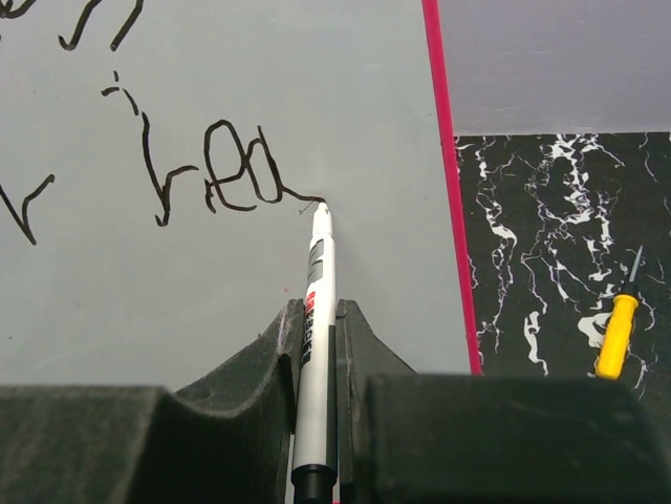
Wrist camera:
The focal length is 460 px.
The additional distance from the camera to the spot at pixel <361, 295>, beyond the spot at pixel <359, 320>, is 11.6 centimeters.
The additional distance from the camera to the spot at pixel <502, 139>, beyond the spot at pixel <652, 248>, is 15.4 centimeters.
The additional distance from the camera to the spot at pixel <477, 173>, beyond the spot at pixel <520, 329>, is 14.6 centimeters.
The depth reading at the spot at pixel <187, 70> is 17.7 centimeters.
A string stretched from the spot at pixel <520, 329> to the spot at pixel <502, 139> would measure 28.6 centimeters.
